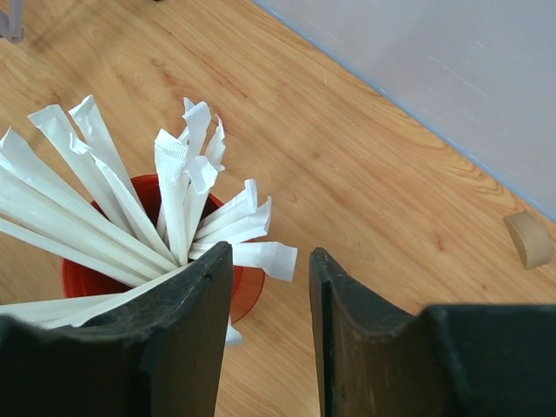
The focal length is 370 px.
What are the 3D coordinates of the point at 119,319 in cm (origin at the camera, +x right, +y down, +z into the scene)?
(-3.2, 2.2, 7.6)

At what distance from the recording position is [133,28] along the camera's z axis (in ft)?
1.435

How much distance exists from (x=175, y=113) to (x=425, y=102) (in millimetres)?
262

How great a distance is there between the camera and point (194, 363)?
9.0cm

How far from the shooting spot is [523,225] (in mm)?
348

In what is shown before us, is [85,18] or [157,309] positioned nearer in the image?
[157,309]

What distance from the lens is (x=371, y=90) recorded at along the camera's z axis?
1.314 feet

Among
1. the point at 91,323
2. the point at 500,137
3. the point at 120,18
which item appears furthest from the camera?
the point at 120,18

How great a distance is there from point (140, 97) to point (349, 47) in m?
0.234

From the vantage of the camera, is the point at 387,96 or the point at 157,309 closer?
the point at 157,309

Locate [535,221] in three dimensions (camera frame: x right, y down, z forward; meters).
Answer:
(0.246, 0.012, 0.348)

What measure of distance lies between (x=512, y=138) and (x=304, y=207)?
0.195 m

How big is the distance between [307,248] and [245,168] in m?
0.105

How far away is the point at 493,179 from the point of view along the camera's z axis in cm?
37.1

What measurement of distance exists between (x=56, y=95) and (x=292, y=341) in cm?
37.4

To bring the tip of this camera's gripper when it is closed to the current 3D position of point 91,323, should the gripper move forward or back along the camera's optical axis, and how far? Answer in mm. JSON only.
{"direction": "back", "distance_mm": 76}

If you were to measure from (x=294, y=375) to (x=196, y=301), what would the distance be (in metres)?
0.285

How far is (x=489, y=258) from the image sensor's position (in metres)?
0.354

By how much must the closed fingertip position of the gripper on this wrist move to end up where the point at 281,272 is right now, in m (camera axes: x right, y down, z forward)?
(0.005, 0.013, 0.027)

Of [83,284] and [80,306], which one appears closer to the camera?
[80,306]

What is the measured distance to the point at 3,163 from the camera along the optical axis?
0.175 meters

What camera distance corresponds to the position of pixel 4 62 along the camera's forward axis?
438 mm

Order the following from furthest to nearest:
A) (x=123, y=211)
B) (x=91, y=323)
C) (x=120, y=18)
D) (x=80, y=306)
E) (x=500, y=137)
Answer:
1. (x=120, y=18)
2. (x=500, y=137)
3. (x=123, y=211)
4. (x=80, y=306)
5. (x=91, y=323)

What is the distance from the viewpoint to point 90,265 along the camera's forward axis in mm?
212

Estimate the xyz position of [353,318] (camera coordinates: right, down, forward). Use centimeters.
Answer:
(1.5, 2.2, 7.5)

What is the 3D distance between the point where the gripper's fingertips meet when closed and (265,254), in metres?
0.023

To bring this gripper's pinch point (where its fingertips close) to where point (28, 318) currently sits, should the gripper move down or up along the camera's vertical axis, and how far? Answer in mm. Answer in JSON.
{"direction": "down", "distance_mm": 35}
